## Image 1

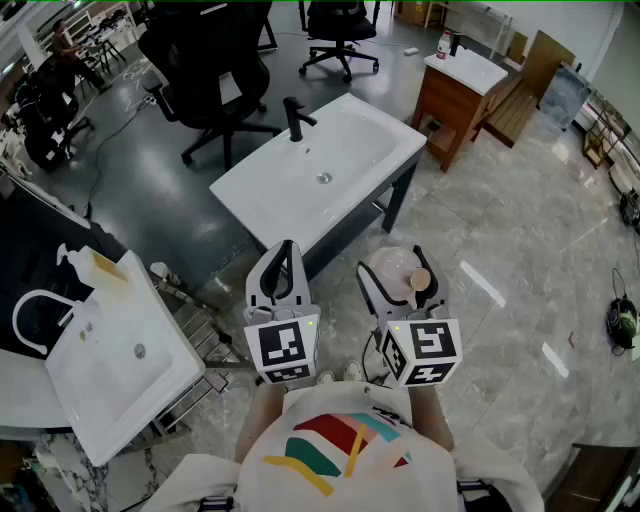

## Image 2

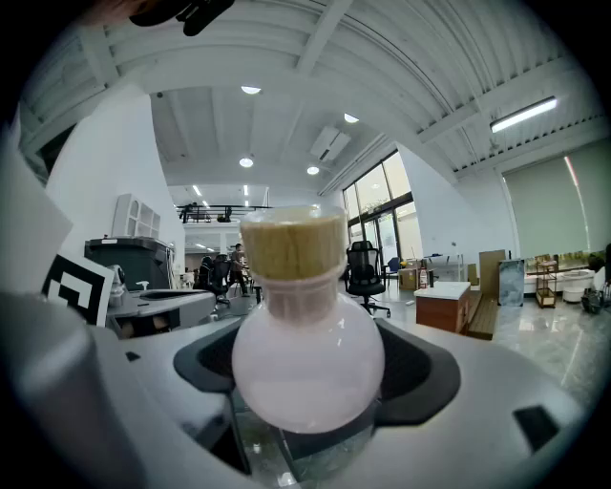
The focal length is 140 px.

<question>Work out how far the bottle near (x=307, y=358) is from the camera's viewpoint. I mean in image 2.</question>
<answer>0.06 m</answer>
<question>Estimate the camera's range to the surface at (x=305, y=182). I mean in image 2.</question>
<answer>6.53 m</answer>
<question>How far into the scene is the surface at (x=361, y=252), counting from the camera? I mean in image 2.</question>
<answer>2.28 m</answer>
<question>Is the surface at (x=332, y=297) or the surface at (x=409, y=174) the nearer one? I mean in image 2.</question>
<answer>the surface at (x=332, y=297)</answer>
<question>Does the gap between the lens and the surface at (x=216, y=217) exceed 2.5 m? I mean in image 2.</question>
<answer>yep</answer>
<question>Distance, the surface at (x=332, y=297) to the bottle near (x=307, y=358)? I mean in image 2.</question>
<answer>0.03 m</answer>
